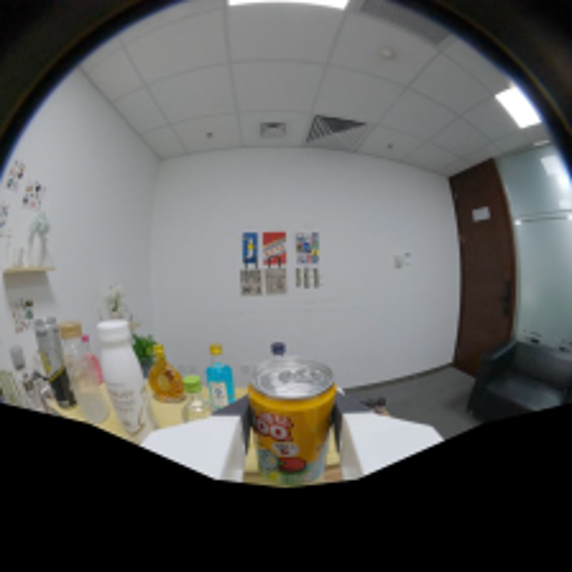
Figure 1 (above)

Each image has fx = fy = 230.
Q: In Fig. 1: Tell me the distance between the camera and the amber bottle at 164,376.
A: About 0.9 feet.
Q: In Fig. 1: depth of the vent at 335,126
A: About 5.1 feet.
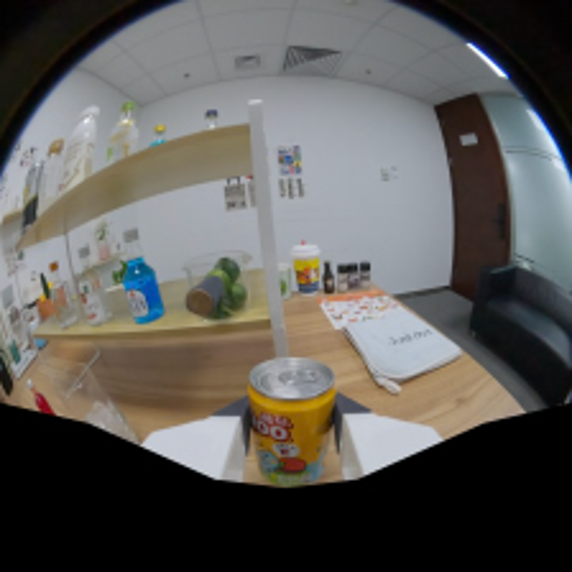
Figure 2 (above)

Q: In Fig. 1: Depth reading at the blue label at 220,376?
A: About 0.9 feet.
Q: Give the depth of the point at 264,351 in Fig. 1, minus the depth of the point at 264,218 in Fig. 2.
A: 6.0 feet.
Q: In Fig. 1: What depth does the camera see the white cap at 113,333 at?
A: About 0.6 feet.
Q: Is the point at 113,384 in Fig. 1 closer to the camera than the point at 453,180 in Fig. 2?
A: Yes.
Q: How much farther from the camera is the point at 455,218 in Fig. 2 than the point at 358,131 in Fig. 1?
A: 1.4 feet.
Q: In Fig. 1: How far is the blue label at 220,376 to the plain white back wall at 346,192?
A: About 7.0 feet.
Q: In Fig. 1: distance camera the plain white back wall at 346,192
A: About 6.6 feet.
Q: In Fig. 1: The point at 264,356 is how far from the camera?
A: About 6.6 feet.
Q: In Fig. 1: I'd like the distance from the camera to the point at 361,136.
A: About 5.5 feet.
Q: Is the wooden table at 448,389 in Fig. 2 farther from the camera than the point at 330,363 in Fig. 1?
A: No.
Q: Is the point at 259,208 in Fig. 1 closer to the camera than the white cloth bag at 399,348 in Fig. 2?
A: No.
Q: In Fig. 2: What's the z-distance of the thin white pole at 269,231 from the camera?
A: About 0.5 feet.
